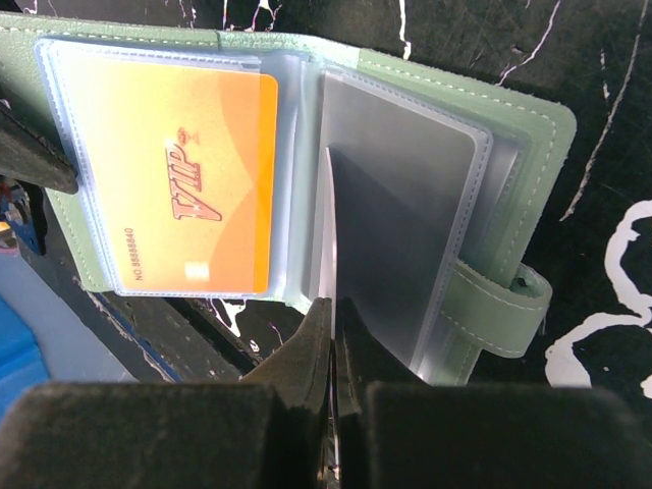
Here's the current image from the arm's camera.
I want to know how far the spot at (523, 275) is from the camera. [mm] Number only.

114

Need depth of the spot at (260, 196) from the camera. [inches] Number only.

5.7

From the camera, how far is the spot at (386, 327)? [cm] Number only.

14.2

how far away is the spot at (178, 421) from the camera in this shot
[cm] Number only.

3.2

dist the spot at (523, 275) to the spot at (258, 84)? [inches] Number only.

3.5

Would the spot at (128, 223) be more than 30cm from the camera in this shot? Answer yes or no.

No.

